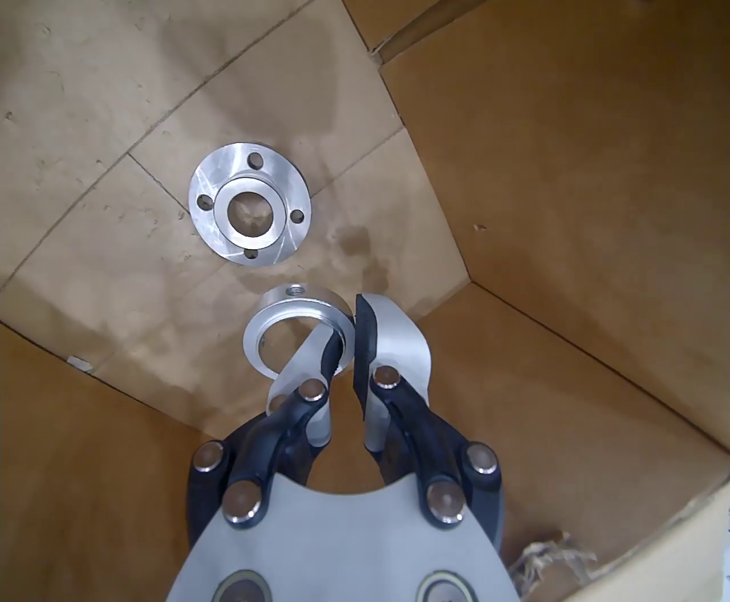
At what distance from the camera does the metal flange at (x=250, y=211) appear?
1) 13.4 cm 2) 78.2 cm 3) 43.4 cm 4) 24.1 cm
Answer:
1
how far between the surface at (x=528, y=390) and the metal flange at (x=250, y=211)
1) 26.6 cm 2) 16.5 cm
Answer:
2
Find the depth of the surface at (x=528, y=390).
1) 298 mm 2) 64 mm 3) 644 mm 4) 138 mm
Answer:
4
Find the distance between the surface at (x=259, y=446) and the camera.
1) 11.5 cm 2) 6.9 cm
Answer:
2
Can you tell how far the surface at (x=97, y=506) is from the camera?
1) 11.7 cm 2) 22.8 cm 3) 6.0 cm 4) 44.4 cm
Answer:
1
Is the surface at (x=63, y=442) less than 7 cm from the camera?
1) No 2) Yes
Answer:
1
